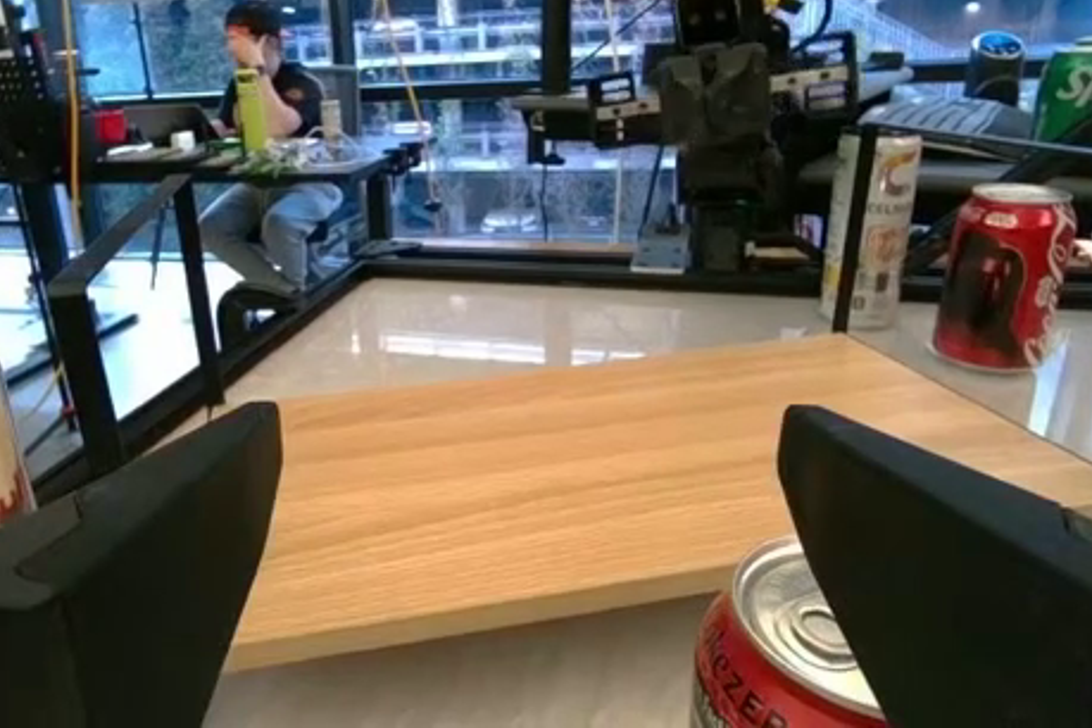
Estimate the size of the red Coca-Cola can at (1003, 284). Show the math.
Actual size ≈ 12.8 cm
Edge pixels: (987, 370), (1023, 185)
Size in pixels = √((1023 - 987)² + (370 - 185)²) = 188 px
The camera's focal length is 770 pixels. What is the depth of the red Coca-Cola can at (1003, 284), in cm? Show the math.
Depth = focal length · actual size / size in pixels = 770 · 12.8 / 188 = 52.4 cm
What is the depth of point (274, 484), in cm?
10.6
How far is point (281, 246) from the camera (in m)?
2.806
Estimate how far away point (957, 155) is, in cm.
93.0
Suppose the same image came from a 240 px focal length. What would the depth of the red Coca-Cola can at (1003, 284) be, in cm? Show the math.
Depth = focal length · actual size / size in pixels = 240 · 12.8 / 188 = 16.3 cm
